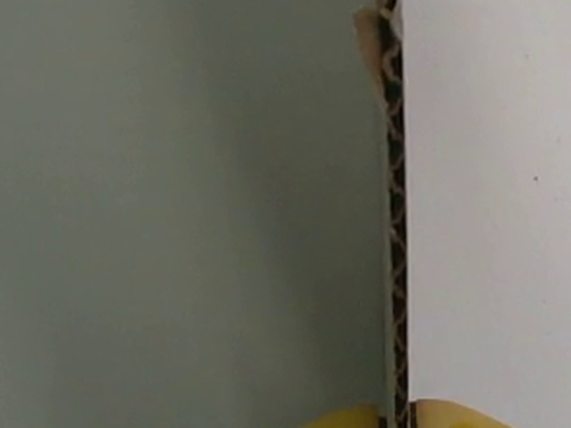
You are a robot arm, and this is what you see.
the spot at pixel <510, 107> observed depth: 24.6 centimetres
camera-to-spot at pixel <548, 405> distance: 24.7 centimetres
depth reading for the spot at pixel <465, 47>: 23.8 centimetres
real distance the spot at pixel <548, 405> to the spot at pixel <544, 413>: 0.3 centimetres
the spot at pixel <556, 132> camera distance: 25.5 centimetres
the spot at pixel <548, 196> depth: 25.2 centimetres
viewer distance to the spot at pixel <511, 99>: 24.6 centimetres
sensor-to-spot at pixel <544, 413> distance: 24.6 centimetres
